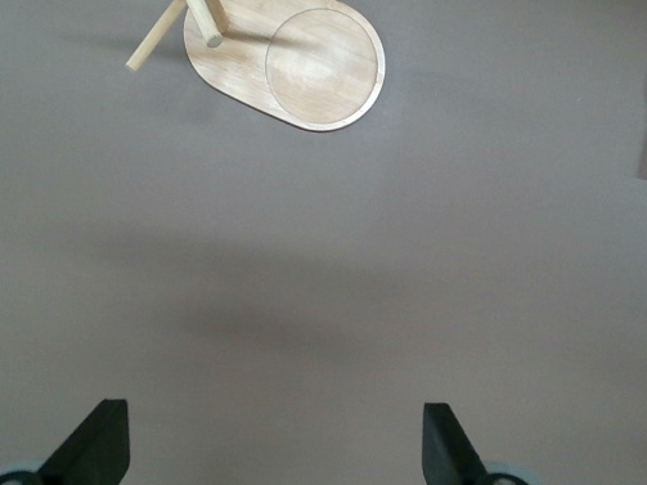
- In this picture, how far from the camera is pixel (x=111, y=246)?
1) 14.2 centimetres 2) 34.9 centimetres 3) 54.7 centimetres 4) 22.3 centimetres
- 3) 54.7 centimetres
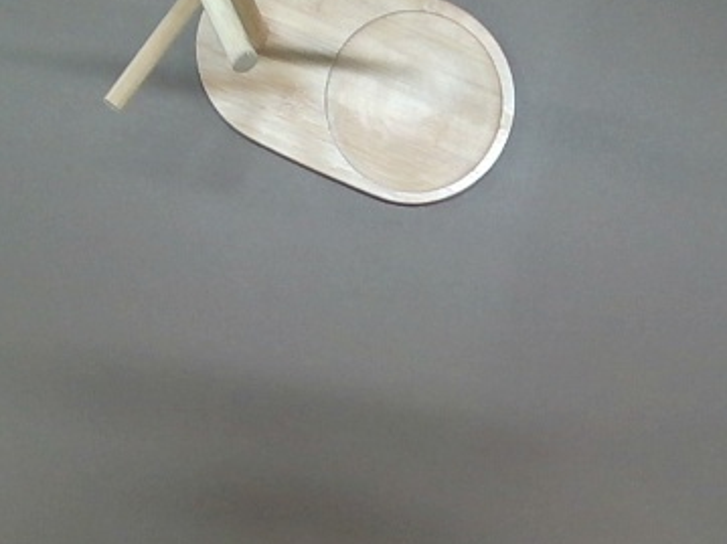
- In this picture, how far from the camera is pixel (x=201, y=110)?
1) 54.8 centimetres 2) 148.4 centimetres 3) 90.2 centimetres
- 1) 54.8 centimetres
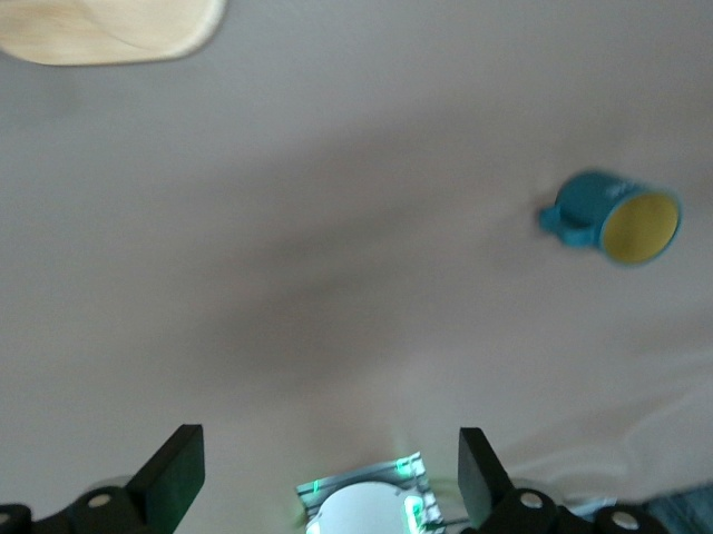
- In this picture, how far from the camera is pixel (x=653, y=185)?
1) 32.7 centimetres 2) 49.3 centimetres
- 2) 49.3 centimetres
